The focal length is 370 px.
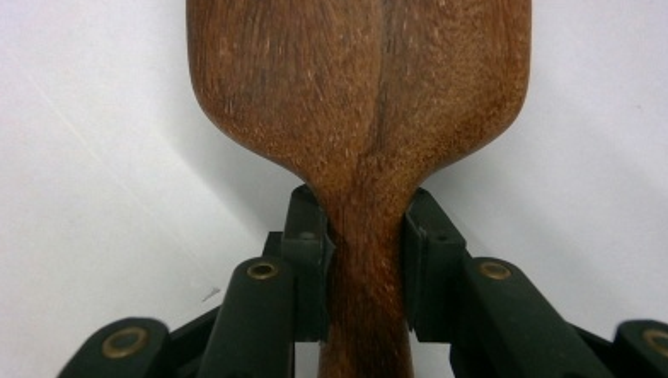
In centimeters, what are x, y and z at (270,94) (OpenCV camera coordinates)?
(-1.2, -1.8, 7.0)

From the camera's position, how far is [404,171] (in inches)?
2.83

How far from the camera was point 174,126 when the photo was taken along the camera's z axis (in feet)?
0.373

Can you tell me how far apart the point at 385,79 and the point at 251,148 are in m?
0.029

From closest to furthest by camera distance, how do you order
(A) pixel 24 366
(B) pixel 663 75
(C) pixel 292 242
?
(C) pixel 292 242 < (A) pixel 24 366 < (B) pixel 663 75

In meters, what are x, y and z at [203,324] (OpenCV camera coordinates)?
(-0.022, 0.023, 0.063)

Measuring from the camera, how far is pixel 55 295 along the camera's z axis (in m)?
0.105

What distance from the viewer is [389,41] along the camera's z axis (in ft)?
0.223

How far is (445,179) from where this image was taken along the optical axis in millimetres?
115

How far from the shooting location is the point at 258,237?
0.361 feet

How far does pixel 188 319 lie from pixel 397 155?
78 mm

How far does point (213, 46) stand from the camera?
6.9 centimetres

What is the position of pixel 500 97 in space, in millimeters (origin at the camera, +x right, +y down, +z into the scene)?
(31, -17, 70)

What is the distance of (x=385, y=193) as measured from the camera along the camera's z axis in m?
0.073

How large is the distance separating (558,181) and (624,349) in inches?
2.85

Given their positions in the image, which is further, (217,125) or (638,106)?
(638,106)

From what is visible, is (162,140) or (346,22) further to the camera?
(162,140)

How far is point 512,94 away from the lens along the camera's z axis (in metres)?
0.070

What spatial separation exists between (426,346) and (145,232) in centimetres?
8.8

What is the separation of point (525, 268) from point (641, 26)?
0.091 m

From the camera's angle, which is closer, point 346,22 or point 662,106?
point 346,22

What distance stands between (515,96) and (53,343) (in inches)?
5.28

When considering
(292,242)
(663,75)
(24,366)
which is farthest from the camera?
(663,75)
